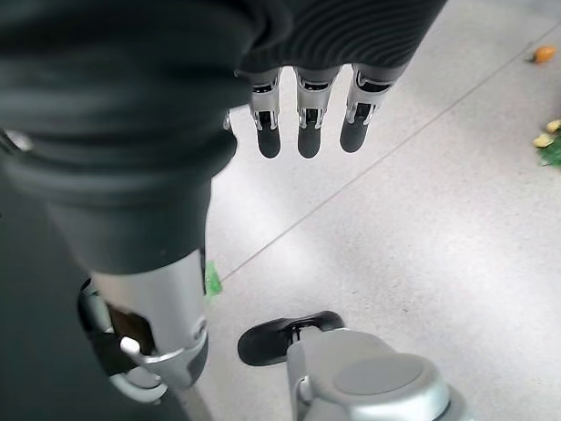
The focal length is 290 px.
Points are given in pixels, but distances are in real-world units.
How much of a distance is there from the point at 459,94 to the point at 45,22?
2.139 ft

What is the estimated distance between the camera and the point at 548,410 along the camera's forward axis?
0.41 metres

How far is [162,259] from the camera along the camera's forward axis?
0.07 meters

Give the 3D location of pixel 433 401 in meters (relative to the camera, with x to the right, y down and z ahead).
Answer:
(0.083, 0.104, 0.155)

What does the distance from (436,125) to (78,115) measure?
0.60 metres

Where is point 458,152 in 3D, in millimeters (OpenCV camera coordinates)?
(311, -101, 522)

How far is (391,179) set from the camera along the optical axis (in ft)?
1.73

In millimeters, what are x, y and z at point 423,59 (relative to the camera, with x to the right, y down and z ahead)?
(275, -291, 580)

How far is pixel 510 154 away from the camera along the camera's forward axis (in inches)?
19.96

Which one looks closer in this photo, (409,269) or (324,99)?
(324,99)

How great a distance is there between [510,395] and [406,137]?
0.44 metres

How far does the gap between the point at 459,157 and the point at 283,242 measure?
13.44 inches

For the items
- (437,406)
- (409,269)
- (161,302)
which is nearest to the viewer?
(161,302)

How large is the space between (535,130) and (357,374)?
564mm

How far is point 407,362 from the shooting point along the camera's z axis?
176 mm

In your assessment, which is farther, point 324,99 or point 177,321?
point 324,99

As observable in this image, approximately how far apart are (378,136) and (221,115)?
1.776ft

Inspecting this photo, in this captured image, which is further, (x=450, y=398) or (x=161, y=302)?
(x=450, y=398)

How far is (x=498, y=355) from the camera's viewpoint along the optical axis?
1.425 feet

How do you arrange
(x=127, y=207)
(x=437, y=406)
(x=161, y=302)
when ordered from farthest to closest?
(x=437, y=406) → (x=161, y=302) → (x=127, y=207)

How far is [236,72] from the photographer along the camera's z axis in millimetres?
64

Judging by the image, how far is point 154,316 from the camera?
7.6 cm

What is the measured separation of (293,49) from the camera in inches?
3.32
